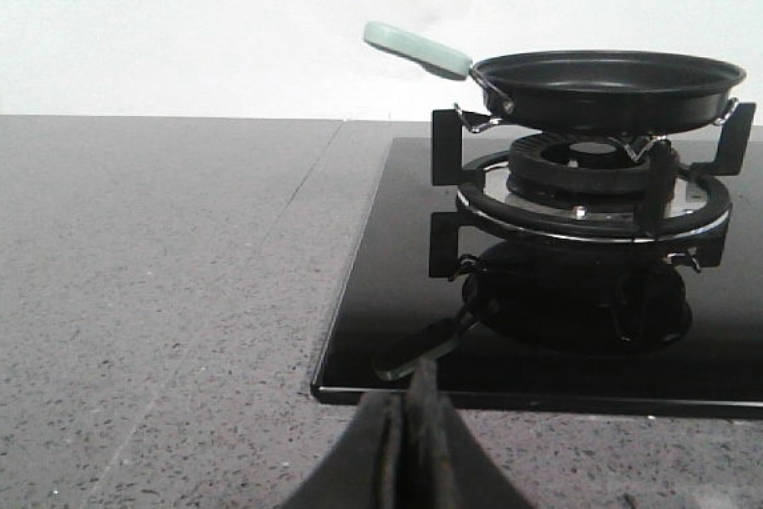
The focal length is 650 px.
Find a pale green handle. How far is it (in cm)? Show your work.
Pixel: (414, 49)
Endpoints: (363, 29), (468, 71)
Apparent size = sqrt((468 - 363)^2 + (71 - 29)^2) = 113 px
True size ≈ 6.4 cm
Distance = focal length * true size / apparent size = 650 * 6.4 / 113 = 36.8 cm
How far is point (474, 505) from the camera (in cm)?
8.0
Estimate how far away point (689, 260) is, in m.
0.361
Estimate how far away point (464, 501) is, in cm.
8.1
